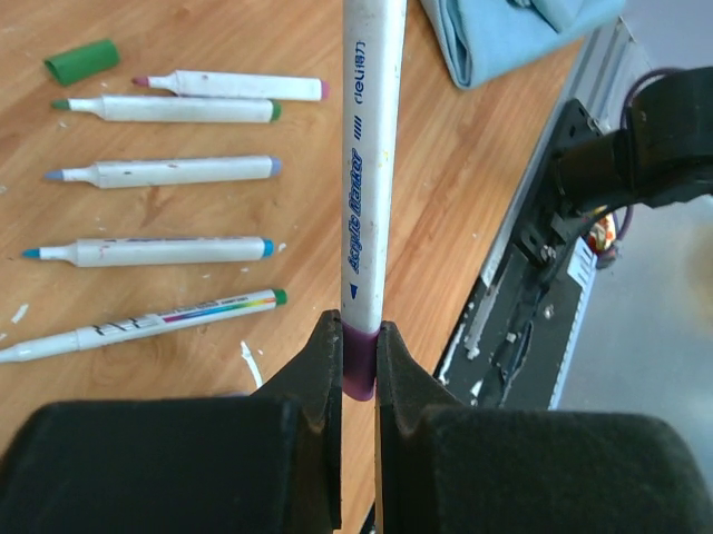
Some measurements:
<question>Find which of the spot at pixel column 569, row 128 and the spot at pixel column 240, row 328 lies farther from the camera.</question>
<answer>From the camera's viewpoint, the farther of the spot at pixel column 569, row 128 and the spot at pixel column 240, row 328 is the spot at pixel column 569, row 128.</answer>
<question>Estimate how far from the lens the spot at pixel column 215, row 145 is. I need it in inches. Round it.</question>
<answer>In camera coordinates, the spot at pixel column 215, row 145 has a depth of 9 in.</answer>
<question>Please report the distance between the lens and the spot at pixel column 39, row 170. I need it in inches. Round it.</question>
<answer>Looking through the camera, the spot at pixel column 39, row 170 is about 8 in away.</answer>
<question>hey which is further back, the spot at pixel column 527, row 178 or the spot at pixel column 191, row 248</question>
<answer>Between the spot at pixel column 527, row 178 and the spot at pixel column 191, row 248, the greater distance from the camera belongs to the spot at pixel column 527, row 178.</answer>
<question>So how far away from us is the spot at pixel column 412, row 139 in this picture in inches? Round it.</question>
<answer>Relative to the camera, the spot at pixel column 412, row 139 sits at a depth of 13 in.</answer>
<question>Give an estimate of the distance between the spot at pixel column 412, row 139 and the spot at pixel column 39, row 170. I need it in inches. Round it.</question>
<answer>As the crow flies, the spot at pixel column 412, row 139 to the spot at pixel column 39, row 170 is 9 in.</answer>
